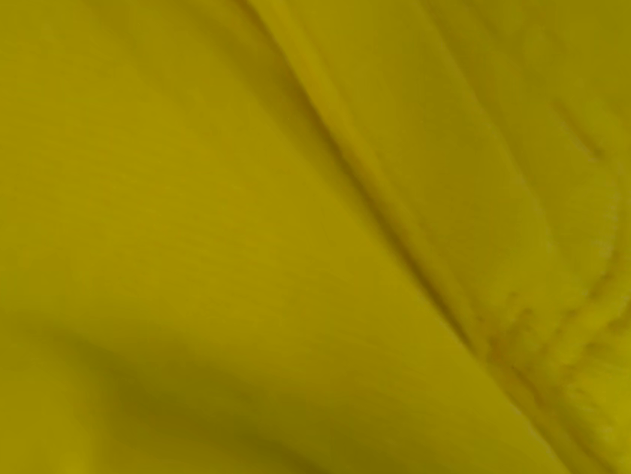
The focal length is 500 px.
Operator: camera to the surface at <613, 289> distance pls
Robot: 0.095 m.
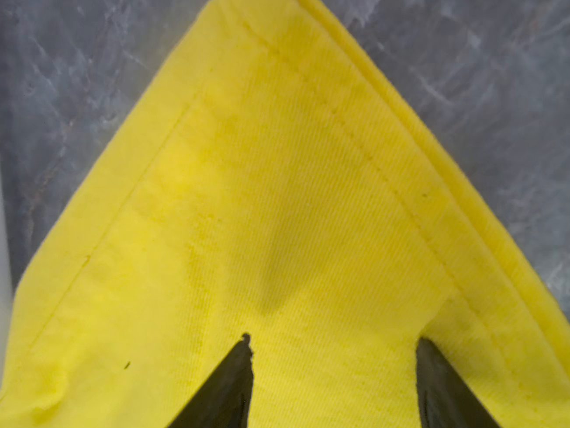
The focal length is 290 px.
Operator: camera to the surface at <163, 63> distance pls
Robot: 0.105 m.
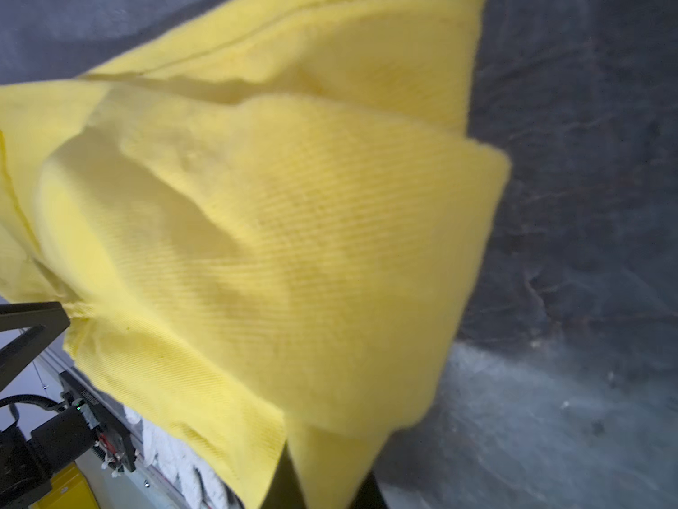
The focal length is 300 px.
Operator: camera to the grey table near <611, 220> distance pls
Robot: 0.081 m.
